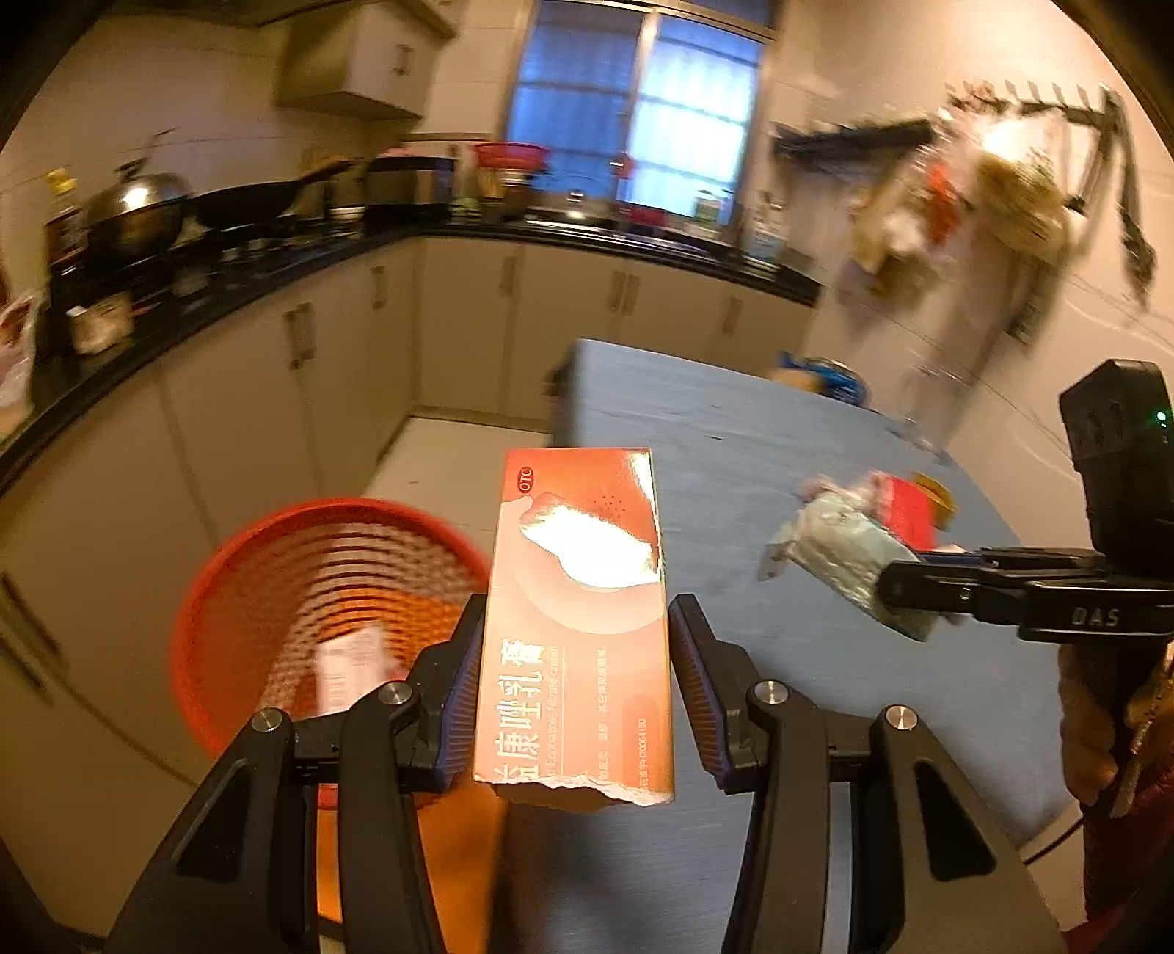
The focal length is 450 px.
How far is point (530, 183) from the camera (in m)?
1.507
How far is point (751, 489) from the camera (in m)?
0.405
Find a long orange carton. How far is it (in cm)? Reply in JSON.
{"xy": [572, 704], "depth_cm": 9.3}
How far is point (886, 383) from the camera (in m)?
1.030
